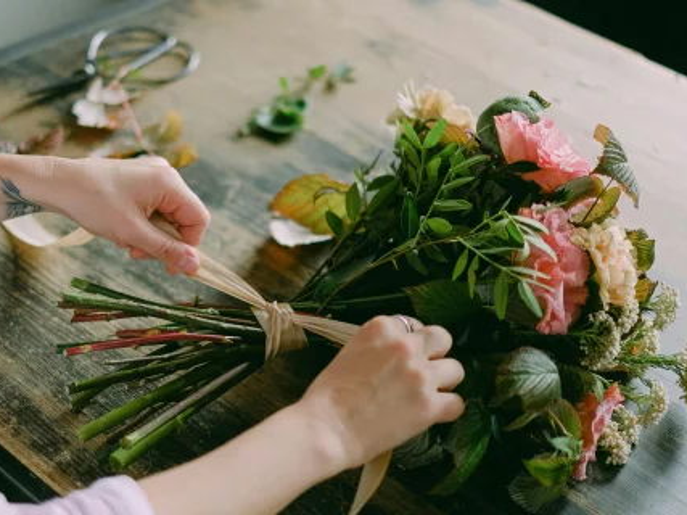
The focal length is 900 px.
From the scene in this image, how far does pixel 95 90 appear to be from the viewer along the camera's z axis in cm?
129

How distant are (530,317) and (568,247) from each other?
0.25 feet

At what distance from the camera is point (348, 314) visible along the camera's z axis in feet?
3.09

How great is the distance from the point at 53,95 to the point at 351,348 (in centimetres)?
72

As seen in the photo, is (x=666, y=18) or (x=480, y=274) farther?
(x=666, y=18)

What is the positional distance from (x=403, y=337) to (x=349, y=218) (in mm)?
258

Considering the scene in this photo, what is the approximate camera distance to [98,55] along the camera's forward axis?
137 centimetres

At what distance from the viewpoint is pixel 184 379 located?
0.88m

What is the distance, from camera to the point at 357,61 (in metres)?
1.42

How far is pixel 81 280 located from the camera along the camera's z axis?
95cm

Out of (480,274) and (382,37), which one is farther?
(382,37)

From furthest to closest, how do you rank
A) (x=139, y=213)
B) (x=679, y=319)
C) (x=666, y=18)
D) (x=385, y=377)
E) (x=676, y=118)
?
(x=666, y=18), (x=676, y=118), (x=679, y=319), (x=139, y=213), (x=385, y=377)

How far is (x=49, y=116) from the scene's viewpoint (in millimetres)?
1244

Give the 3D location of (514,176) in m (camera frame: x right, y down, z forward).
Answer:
(0.17, -0.08, 0.91)

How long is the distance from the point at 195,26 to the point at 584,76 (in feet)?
2.05

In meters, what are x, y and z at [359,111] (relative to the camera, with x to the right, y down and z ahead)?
(0.02, -0.22, 1.33)

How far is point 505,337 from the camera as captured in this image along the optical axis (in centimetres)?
85

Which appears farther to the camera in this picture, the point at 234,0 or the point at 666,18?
the point at 666,18

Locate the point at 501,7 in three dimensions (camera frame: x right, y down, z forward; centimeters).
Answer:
(27, -43, 158)

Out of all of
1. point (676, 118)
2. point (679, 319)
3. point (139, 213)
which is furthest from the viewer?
point (676, 118)

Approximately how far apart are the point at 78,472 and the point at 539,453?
43 centimetres

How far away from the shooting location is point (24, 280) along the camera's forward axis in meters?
1.01

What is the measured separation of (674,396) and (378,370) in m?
0.39
